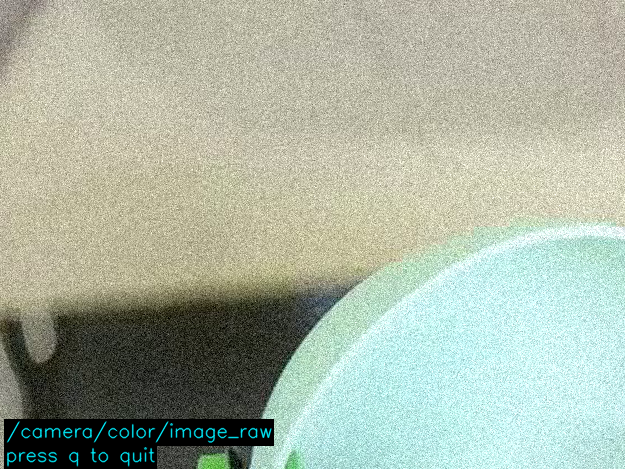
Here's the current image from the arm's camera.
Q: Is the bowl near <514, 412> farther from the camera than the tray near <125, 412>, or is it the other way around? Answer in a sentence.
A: Of the bowl near <514, 412> and the tray near <125, 412>, the one farther from the camera is the tray.
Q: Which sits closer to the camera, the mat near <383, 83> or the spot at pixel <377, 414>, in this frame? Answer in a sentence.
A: Between the mat near <383, 83> and the spot at pixel <377, 414>, the one that comes first in depth is the spot at pixel <377, 414>.
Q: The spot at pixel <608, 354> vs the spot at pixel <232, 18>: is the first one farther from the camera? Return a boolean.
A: False
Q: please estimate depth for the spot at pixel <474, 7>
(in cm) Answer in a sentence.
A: Measured from the camera, the spot at pixel <474, 7> is 47.7 cm away.
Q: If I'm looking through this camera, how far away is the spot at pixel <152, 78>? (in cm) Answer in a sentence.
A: Along the camera's viewing axis, the spot at pixel <152, 78> is 41.6 cm out.
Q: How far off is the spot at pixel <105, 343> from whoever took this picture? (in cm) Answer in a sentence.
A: The picture puts the spot at pixel <105, 343> at a depth of 44.1 cm.
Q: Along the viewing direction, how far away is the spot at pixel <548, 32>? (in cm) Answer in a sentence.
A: The estimated depth of the spot at pixel <548, 32> from the camera is 48.6 cm.
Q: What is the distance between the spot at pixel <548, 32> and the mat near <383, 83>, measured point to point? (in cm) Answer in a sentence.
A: The distance of the spot at pixel <548, 32> from the mat near <383, 83> is about 12.2 cm.
